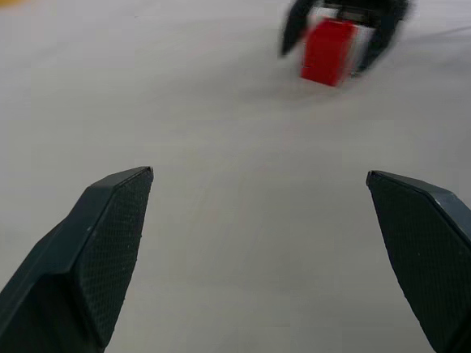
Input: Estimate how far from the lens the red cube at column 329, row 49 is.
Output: 0.251 m
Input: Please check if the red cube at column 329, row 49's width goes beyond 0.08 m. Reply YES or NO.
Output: NO
